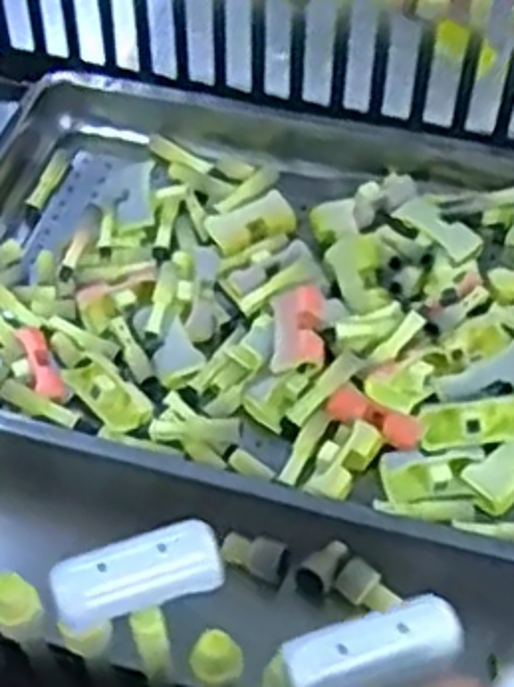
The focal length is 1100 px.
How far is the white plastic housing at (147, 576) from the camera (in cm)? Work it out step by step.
Edge pixels: (52, 600), (218, 548)
Physical span ≈ 8.0 cm
Span in the image = √((218 − 52)² + (600 − 548)²) = 174 px
Distance = focal length × physical span ÷ span in the image = 1100 × 8.0 ÷ 174 = 50.6 cm
